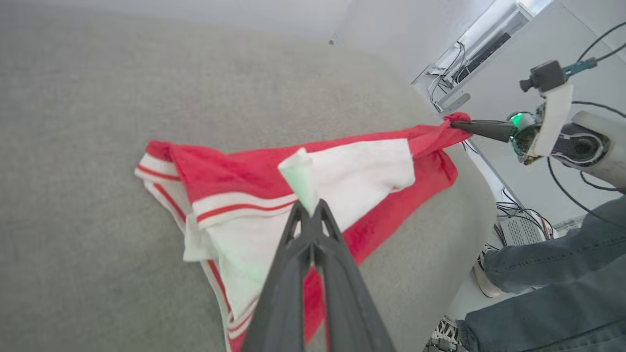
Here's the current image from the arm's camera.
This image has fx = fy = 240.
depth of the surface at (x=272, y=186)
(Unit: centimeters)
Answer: 22.0 cm
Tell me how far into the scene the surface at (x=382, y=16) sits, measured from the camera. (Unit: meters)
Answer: 0.661 m
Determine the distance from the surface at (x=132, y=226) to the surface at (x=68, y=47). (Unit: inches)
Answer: 8.3 in
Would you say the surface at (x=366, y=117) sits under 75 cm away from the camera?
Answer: yes
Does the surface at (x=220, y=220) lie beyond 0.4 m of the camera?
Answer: no
